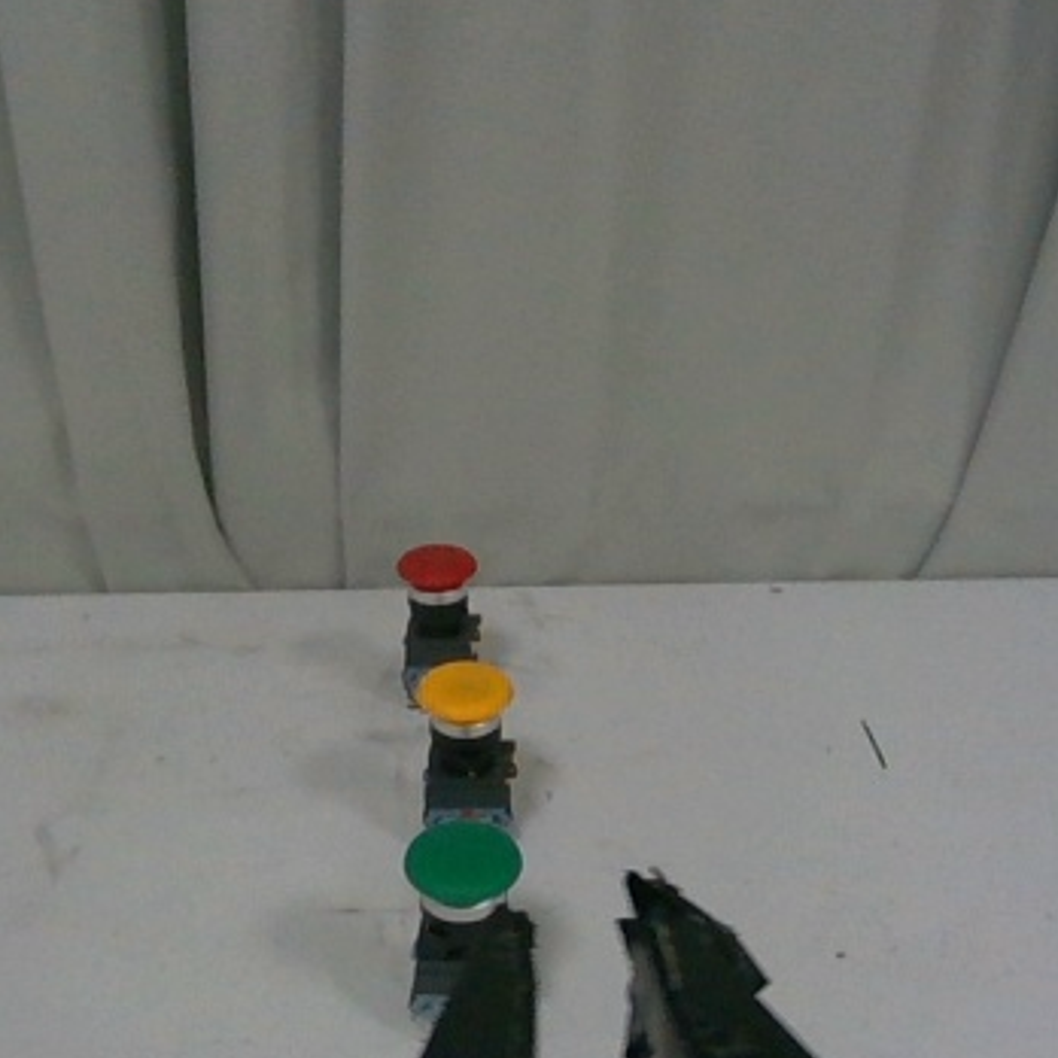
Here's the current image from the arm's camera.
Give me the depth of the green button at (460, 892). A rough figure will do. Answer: Somewhere near 15 in.
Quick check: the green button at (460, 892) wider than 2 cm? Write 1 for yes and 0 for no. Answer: 1
